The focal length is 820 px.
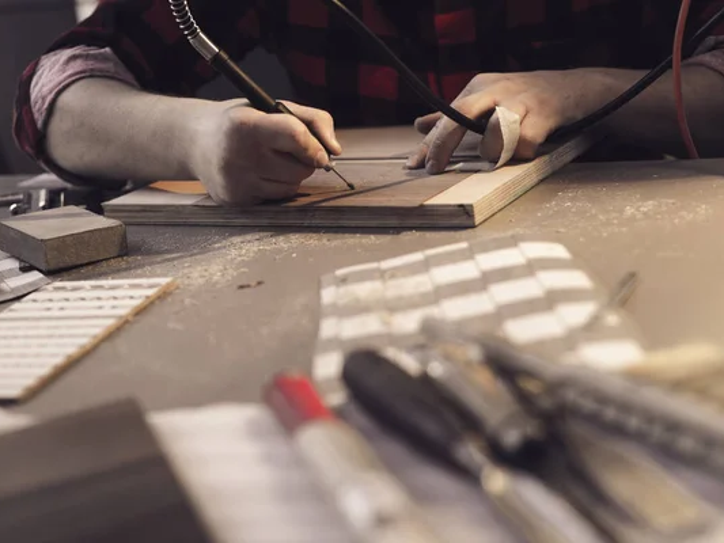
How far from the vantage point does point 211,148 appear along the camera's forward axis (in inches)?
34.5

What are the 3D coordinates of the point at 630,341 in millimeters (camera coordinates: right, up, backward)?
(147, -38, -452)

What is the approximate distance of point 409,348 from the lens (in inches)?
18.5

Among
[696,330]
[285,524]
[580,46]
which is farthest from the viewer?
[580,46]

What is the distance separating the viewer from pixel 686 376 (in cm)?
39

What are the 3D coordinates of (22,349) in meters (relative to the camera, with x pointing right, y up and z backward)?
(-0.24, -0.05, -0.57)

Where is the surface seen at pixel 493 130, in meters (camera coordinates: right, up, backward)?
(0.14, 0.15, -0.89)

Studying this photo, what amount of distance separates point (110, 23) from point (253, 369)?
84cm

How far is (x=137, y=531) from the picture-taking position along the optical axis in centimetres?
31

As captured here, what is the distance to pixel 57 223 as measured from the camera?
31.6 inches

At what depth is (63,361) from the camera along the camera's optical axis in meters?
0.54

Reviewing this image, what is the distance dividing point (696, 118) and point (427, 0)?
43 cm

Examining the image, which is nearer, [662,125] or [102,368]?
[102,368]

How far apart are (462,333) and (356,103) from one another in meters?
1.02

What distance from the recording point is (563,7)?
48.8 inches

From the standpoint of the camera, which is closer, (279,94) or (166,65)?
(166,65)

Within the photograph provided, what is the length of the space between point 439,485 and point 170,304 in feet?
1.13

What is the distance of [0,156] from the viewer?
2.24m

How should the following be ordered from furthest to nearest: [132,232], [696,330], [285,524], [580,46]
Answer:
[580,46], [132,232], [696,330], [285,524]

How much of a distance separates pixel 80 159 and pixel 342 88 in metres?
0.48

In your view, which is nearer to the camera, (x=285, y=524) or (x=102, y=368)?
(x=285, y=524)

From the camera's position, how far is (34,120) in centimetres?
115

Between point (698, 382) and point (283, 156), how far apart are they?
0.53 meters
